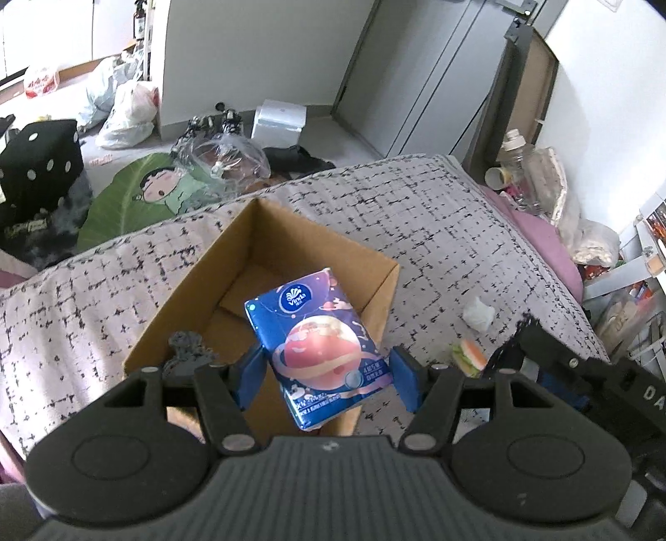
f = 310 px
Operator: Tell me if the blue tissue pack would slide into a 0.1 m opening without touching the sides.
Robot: Yep.
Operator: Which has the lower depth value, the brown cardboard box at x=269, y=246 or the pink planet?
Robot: pink planet
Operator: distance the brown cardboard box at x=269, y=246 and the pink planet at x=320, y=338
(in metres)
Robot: 0.193
